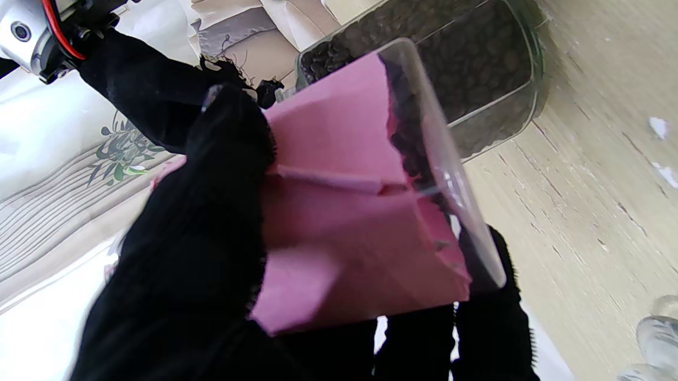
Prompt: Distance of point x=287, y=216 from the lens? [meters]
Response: 0.088 meters or so.

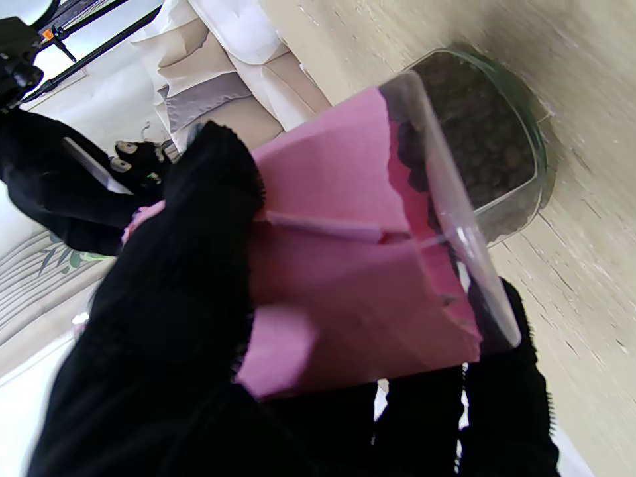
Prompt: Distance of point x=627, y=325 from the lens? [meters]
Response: 0.196 meters or so.

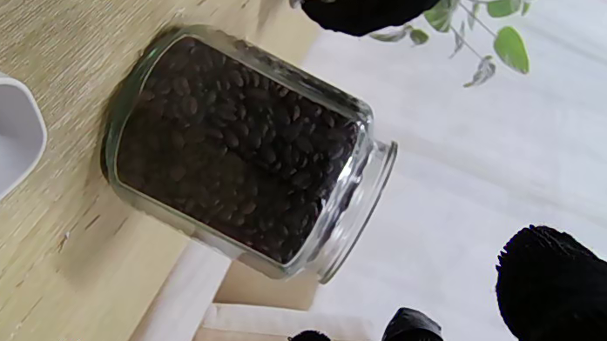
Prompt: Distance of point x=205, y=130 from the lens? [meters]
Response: 0.237 meters or so.

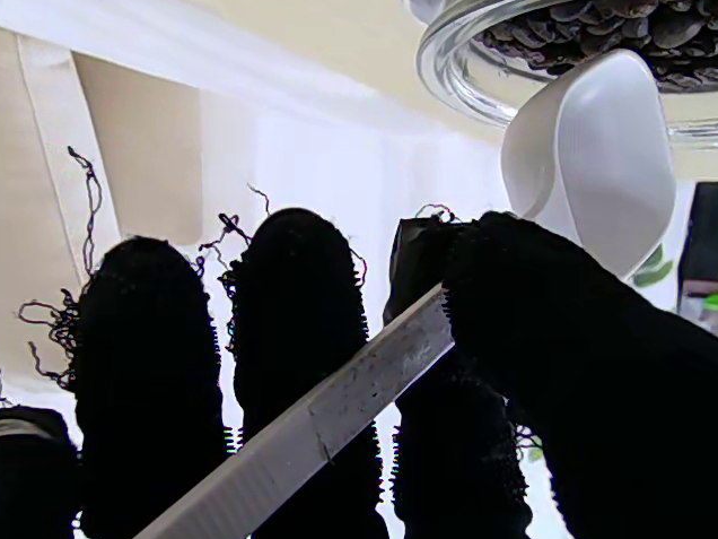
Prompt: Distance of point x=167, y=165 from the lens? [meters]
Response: 0.430 meters or so.

